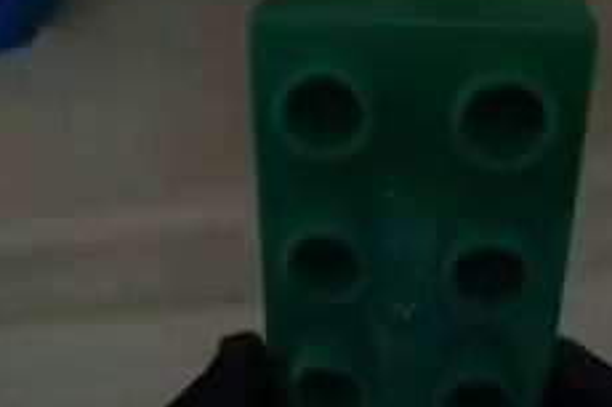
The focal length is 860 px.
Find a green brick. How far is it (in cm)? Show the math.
Position in the image: (421, 70)
Opposite edges: (262, 253), (565, 259)
Span in the image = √((565 - 262)² + (259 - 253)²) = 303 px
Actual span ≈ 3.0 cm
Depth = focal length · actual span / span in the image = 860 · 3.0 / 303 = 8.5 cm
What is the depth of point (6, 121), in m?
0.169
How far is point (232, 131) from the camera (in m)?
0.165
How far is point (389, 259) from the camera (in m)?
0.087
